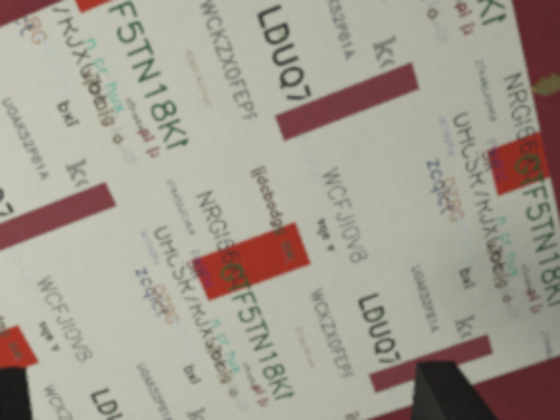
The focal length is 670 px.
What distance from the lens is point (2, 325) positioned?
26.8 centimetres

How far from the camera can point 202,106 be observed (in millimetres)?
248

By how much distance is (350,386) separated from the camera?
29.7cm

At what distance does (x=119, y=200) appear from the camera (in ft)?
0.840

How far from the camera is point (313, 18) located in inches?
9.53

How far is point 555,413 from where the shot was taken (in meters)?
0.315

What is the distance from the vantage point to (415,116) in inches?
10.19

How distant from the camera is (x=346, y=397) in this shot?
299mm

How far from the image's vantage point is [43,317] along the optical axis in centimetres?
26.9
